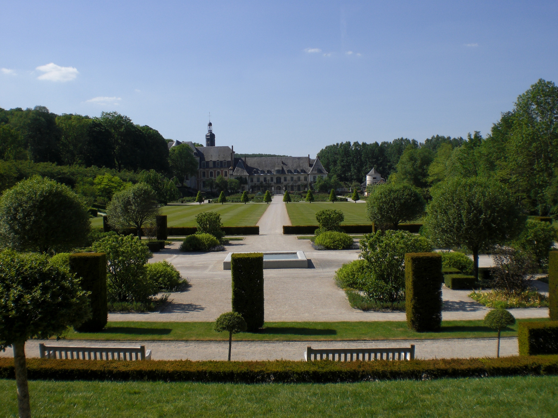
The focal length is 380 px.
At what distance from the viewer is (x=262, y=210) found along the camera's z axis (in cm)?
5112

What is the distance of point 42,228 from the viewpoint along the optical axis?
15.9 m

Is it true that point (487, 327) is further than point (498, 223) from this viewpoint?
No

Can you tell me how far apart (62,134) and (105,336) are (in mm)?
61500

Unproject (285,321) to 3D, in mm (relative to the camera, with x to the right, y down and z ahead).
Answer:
(174, 3270, 10883)

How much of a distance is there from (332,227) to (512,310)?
14.3 m

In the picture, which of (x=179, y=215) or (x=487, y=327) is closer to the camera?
(x=487, y=327)

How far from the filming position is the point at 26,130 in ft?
183

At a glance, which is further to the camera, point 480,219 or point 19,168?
point 19,168

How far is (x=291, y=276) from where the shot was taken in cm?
1645

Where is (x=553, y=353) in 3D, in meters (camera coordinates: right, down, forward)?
(5.41, 2.85, 7.39)

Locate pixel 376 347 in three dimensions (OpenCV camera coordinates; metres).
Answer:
(2.19, 3.11, 8.45)

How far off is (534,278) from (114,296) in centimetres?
1567

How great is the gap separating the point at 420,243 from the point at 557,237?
518 inches

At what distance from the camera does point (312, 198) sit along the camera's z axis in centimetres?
7212

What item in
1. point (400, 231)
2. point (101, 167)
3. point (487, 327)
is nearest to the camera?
point (487, 327)

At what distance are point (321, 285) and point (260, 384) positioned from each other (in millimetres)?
9118

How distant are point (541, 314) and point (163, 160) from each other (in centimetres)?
6933

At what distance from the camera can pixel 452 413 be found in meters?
4.87

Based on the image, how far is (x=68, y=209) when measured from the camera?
54.7 feet

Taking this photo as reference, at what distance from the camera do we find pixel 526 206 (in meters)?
39.8

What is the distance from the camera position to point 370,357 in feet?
23.4

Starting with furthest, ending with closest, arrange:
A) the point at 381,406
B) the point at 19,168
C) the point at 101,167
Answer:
1. the point at 101,167
2. the point at 19,168
3. the point at 381,406
